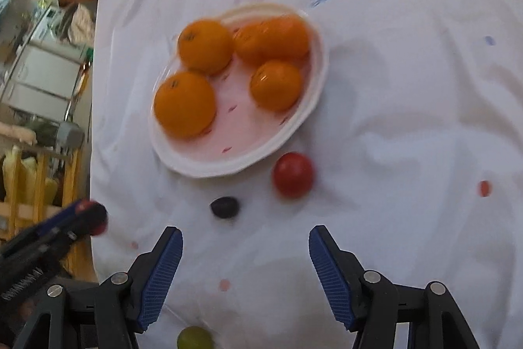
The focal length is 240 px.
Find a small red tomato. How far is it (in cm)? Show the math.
Pixel: (293, 170)
Endpoints: (293, 152), (293, 198)
Size in the image = 198 − 152 = 46 px
Actual size ≈ 3.2 cm
Depth = focal length × actual size / size in the image = 240 × 3.2 / 46 = 16.7 cm
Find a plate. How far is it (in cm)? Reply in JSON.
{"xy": [245, 133], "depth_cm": 21.2}
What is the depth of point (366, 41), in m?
0.162
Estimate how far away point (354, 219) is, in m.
0.146
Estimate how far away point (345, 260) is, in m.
0.085
